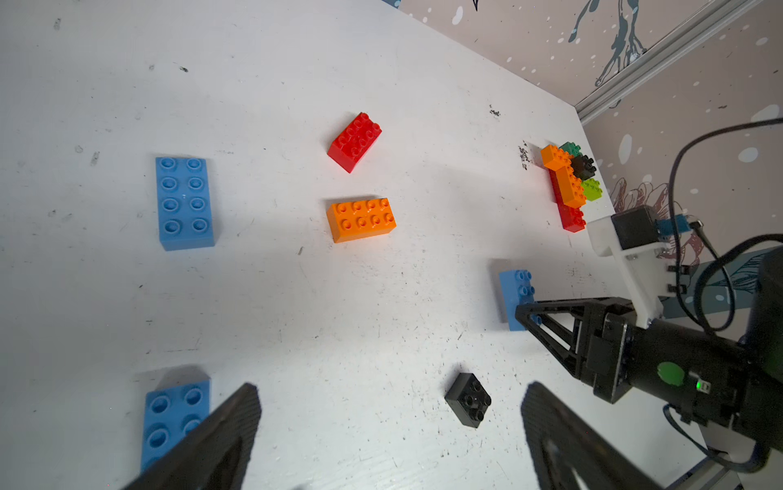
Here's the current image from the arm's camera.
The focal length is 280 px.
Which way should the light blue brick at 518,288 slide to get farther from the centre of the photo, right or left? right
If this photo were flipped upside down, would the light blue brick at 518,288 appear above the small black square lego at 469,400? no
Which way would a fan aimed from the orange brick at 363,218 at the light blue brick at 518,288 push the air, left or right as seen by the camera? right
Which of the orange brick at 363,218 or the small black square lego at 469,400 has the larger y coordinate if y increases downward in the image? the small black square lego
